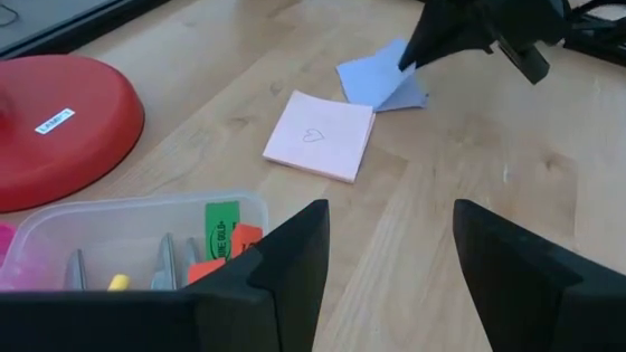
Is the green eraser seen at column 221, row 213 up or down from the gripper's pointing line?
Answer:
For pointing at the green eraser seen at column 221, row 213, the required vertical shift in the gripper's frame is down.
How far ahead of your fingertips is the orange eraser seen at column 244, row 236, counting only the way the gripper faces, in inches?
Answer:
3.4 in ahead.
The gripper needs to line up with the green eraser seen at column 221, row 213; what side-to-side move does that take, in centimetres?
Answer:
It comes to 9.6 cm to the left.
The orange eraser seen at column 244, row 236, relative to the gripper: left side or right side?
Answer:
Left!
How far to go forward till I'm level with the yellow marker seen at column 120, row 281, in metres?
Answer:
The yellow marker seen at column 120, row 281: 0.074 m.
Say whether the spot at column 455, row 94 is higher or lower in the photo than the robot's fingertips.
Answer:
In the photo, the spot at column 455, row 94 appears higher than the robot's fingertips.
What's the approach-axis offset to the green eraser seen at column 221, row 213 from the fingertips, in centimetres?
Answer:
Roughly 10.1 cm ahead of the tips.
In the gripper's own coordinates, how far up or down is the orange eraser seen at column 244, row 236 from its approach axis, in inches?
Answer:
You'd move 2.5 in down.
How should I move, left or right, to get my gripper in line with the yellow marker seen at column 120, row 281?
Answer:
For the yellow marker seen at column 120, row 281, it's left.
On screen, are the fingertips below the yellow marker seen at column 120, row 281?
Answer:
No.
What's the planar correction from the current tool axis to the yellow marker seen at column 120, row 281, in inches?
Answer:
Shift 5.9 in to the left and 3.4 in down.
